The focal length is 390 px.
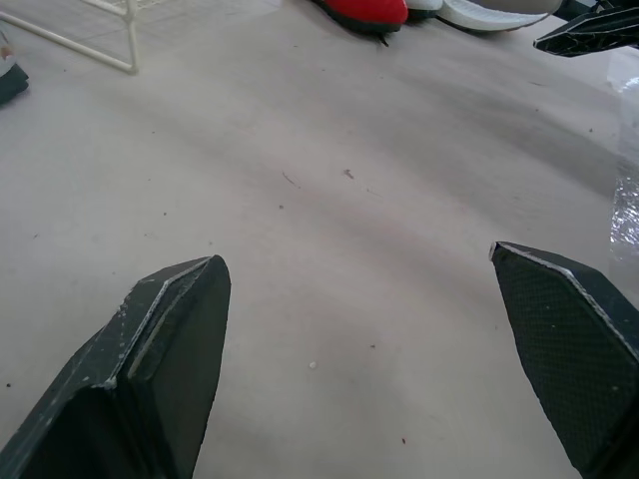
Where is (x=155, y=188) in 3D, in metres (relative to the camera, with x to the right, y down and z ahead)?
(-0.074, -0.023, 0.174)

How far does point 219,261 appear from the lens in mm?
91

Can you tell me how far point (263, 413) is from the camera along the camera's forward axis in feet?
0.39

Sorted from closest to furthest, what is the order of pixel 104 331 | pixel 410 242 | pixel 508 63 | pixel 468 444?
pixel 104 331 → pixel 468 444 → pixel 410 242 → pixel 508 63

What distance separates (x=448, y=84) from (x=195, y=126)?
8.58 inches

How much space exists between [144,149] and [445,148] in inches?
6.99

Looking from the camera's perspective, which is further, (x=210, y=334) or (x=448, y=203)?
(x=448, y=203)

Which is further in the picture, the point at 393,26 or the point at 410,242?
the point at 393,26

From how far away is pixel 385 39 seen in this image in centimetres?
35.8

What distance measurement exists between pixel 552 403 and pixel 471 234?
0.14 metres

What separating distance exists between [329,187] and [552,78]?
327 millimetres

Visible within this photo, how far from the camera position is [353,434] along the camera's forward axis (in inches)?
4.82

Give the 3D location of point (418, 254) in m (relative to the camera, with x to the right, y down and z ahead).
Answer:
(0.043, 0.007, 0.182)

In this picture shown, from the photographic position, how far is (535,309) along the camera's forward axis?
0.08 metres

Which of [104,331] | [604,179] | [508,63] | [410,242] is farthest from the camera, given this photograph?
[508,63]

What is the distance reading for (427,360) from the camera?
144mm

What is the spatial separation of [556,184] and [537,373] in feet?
0.71

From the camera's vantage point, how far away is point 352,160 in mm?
223

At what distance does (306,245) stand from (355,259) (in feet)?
0.07

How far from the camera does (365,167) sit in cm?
22.1

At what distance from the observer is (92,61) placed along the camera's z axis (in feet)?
0.75

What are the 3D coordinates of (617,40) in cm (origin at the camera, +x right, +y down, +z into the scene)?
(19.5, -13.3, 26.6)

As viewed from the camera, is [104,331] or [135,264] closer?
[104,331]
